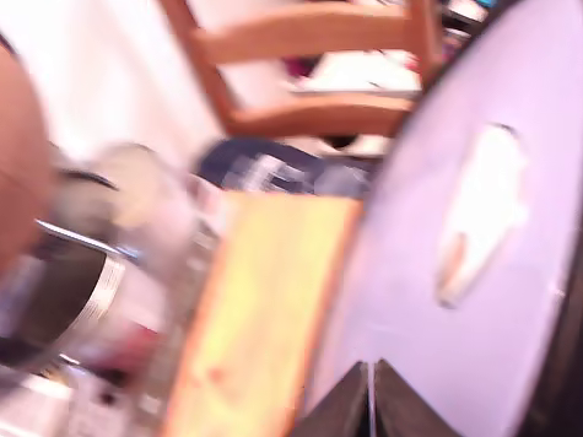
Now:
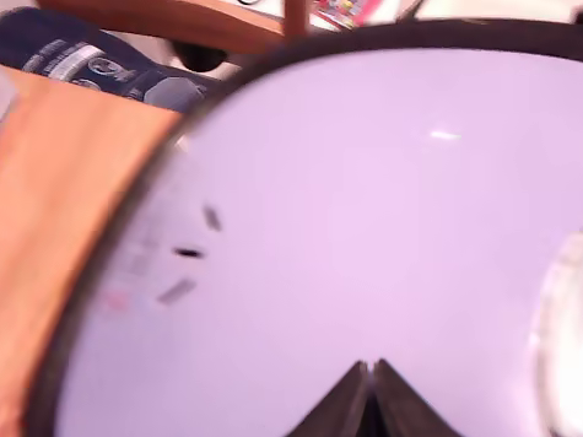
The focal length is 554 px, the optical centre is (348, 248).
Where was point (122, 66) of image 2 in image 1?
[297, 169]
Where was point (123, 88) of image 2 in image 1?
[301, 187]
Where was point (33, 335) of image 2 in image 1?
[275, 392]
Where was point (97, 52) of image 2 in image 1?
[278, 162]
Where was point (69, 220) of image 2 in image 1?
[285, 298]
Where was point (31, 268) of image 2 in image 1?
[265, 340]
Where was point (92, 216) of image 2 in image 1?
[301, 293]
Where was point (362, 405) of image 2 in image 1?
on the gripper
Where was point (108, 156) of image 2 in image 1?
[304, 243]
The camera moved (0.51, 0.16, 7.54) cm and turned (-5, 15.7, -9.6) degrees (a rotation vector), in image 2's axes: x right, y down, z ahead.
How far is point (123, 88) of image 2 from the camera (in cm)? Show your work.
In image 1: (301, 187)
Lens distortion: small
With the camera's turn undone = (301, 187) rotated by (5, -15.7, 9.6) degrees = (155, 111)
Disparity in x = 155 − 123 = 32 px
Pixels from centre = 155 − 348 = -193 px
Depth = (focal length × move right − pixels from centre × move ahead) ÷ disparity = (554 × 0.51 − (-193) × 7.54) ÷ 32 = (282.54 − (-1455.22)) ÷ 32 = 1737.76 ÷ 32 = 54.3 cm
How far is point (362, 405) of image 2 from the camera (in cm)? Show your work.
In image 1: it moves with the camera, so can't triangulate
Depth by eye ≈ 10.9 cm
